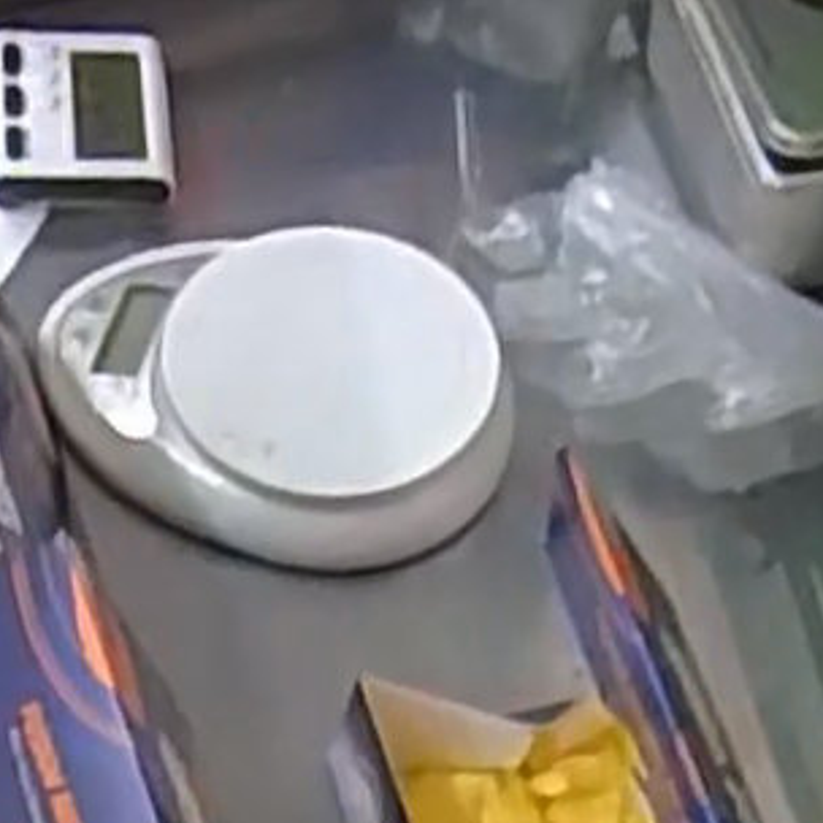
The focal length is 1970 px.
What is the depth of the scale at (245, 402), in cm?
65.1
